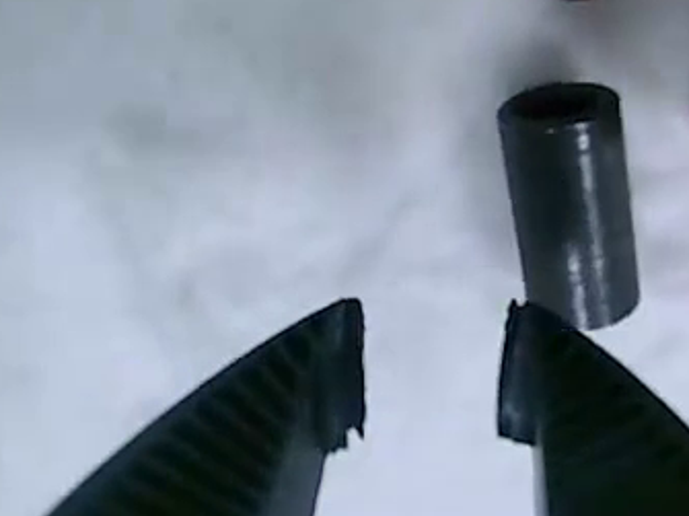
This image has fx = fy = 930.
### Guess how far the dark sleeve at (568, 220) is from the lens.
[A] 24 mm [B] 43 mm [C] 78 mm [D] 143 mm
[D] 143 mm

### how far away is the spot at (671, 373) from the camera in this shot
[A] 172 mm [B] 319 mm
[A] 172 mm

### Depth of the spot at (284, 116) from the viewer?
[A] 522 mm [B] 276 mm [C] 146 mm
[C] 146 mm

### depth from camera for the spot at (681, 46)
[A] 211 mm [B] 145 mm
[B] 145 mm

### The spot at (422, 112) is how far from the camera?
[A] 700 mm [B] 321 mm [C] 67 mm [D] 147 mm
[D] 147 mm

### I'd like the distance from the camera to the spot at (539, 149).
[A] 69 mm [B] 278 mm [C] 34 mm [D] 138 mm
[D] 138 mm

